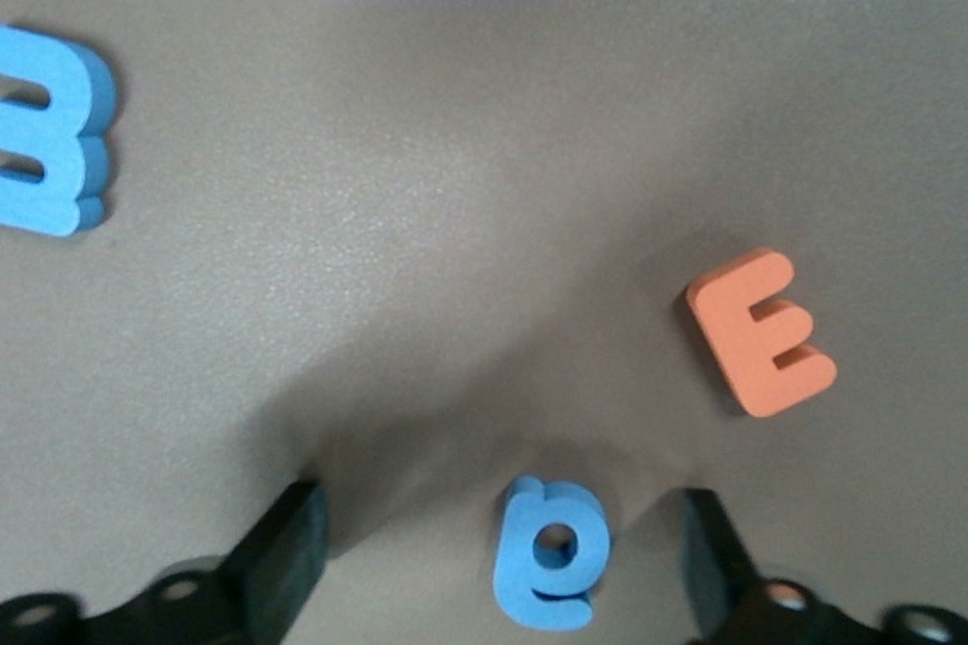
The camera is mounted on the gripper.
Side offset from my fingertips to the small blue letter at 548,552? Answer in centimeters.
1.1 centimeters to the right.

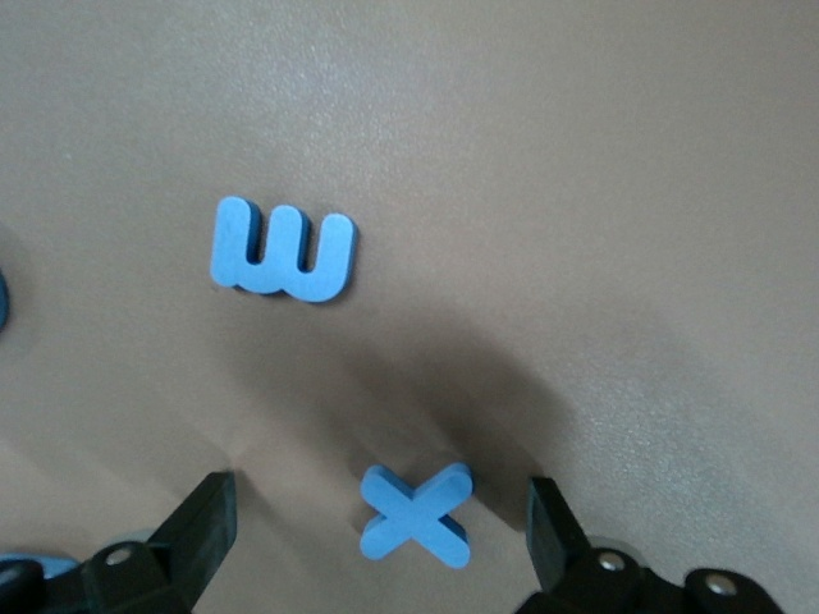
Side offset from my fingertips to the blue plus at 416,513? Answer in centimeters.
1.1 centimeters to the right.

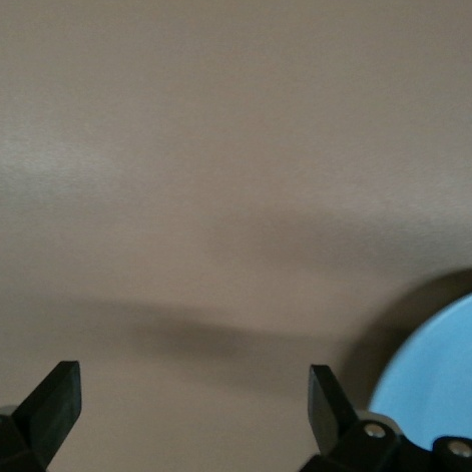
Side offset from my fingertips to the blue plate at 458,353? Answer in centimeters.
14.9 centimeters to the right.

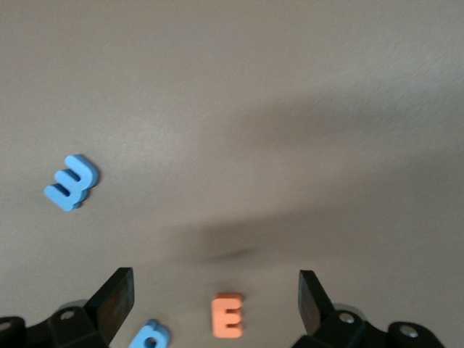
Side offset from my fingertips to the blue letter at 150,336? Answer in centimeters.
5.5 centimeters to the left.

